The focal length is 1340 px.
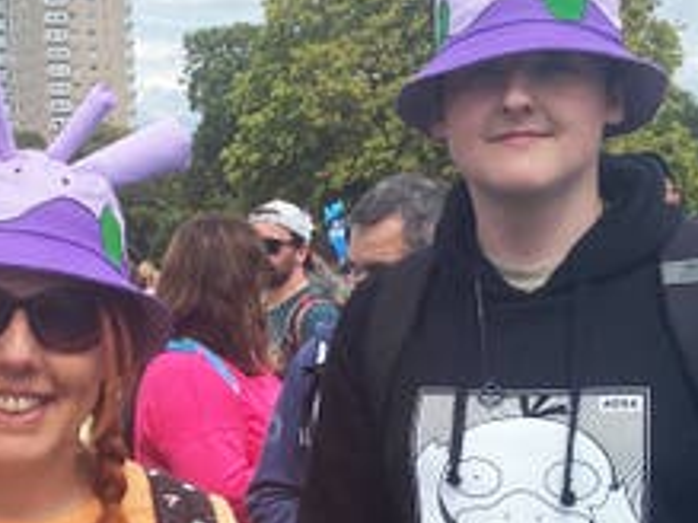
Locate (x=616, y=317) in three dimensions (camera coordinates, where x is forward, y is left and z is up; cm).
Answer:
(239, -46, -10)

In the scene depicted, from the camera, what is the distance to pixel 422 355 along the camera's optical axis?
250cm

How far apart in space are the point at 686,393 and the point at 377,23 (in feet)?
96.7

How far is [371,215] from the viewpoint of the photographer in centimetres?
515

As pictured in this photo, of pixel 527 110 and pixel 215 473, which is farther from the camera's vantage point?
pixel 215 473

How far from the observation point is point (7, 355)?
221cm

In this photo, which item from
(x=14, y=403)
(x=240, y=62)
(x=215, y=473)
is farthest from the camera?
(x=240, y=62)

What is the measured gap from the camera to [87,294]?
2278mm

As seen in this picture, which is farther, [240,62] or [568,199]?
[240,62]

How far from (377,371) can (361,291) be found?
213mm

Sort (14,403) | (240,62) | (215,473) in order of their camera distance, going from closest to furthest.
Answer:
(14,403)
(215,473)
(240,62)

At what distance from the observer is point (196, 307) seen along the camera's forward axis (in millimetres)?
4516

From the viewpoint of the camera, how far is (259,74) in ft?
112

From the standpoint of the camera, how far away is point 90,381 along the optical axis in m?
2.29

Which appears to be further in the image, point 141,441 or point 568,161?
point 141,441

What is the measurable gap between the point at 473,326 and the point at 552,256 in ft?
0.62

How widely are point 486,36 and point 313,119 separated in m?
28.3

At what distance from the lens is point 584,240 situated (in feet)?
7.99

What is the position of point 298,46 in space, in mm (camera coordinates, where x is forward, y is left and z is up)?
(32632, 1265, 5213)

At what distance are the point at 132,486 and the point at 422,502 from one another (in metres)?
0.52

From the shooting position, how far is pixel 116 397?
2.36m

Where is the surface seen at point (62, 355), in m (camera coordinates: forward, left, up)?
(2.24, 0.49, -0.16)

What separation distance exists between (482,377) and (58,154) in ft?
2.91
